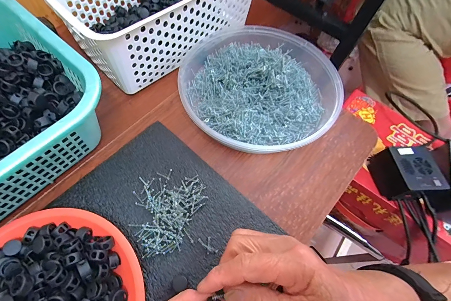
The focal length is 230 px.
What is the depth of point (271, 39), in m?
0.34
